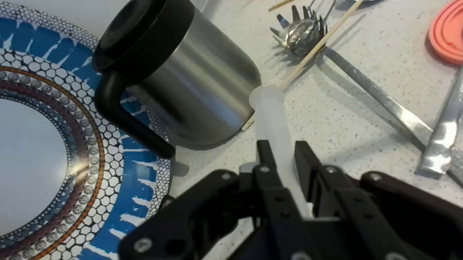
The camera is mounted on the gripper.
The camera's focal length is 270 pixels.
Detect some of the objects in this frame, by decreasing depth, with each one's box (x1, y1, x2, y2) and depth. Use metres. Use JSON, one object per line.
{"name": "blue patterned plate", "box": [0, 2, 170, 260], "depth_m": 0.346}
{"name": "wooden skewer", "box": [241, 0, 364, 131], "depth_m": 0.330}
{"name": "stainless steel mug", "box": [93, 0, 261, 158], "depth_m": 0.273}
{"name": "metal utensil handle", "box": [323, 47, 463, 188], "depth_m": 0.231}
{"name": "metal utensil handle", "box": [417, 69, 463, 177], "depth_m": 0.210}

